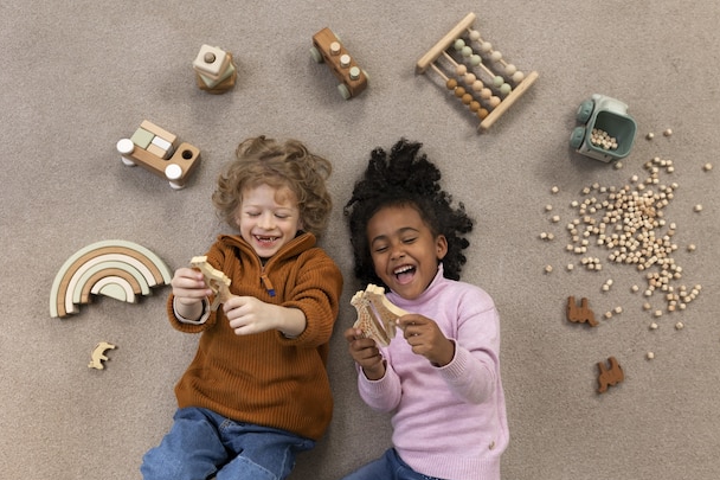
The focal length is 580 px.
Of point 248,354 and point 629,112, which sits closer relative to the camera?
point 248,354

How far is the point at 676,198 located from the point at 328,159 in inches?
32.0

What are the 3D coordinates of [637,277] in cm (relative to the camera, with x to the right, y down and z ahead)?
(63, 9, 131)

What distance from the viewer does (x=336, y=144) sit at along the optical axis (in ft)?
4.55

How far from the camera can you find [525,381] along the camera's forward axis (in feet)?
4.23

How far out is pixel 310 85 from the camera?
1411 mm

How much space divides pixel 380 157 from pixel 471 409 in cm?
59

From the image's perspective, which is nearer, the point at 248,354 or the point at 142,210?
the point at 248,354

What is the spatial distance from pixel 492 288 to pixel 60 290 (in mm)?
974

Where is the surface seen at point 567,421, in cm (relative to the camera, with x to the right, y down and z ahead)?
(46, 40, 127)

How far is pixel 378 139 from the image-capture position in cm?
138

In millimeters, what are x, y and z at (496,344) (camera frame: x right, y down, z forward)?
(260, 198, 1100)

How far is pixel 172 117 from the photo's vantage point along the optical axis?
4.62 feet

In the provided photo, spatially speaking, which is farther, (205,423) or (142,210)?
(142,210)

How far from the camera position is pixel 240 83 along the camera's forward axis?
1.41 m

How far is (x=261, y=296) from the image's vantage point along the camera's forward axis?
1.15 m

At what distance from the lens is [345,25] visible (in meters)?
1.43

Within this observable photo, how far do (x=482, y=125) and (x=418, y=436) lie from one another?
703 mm

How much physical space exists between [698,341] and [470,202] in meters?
0.59

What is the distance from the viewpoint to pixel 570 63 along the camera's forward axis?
1.39 metres

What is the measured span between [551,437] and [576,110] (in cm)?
75
